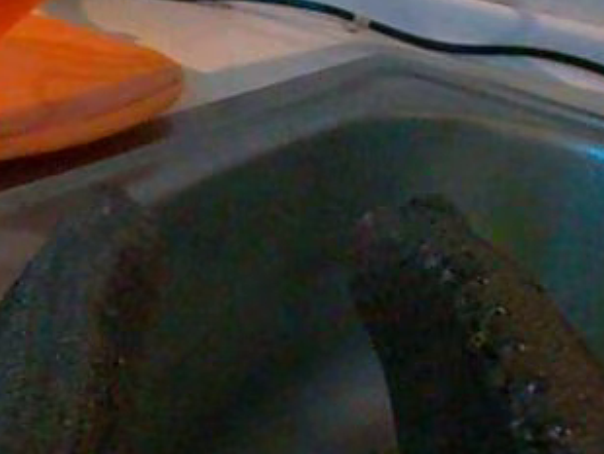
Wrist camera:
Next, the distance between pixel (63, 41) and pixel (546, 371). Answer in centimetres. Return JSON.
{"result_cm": 29.2}
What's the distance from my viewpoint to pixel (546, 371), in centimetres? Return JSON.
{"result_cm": 7.1}
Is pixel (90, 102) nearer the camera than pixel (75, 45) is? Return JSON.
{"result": true}
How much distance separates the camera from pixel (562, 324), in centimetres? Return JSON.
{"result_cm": 7.6}
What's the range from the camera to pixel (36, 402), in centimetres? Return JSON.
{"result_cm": 6.3}
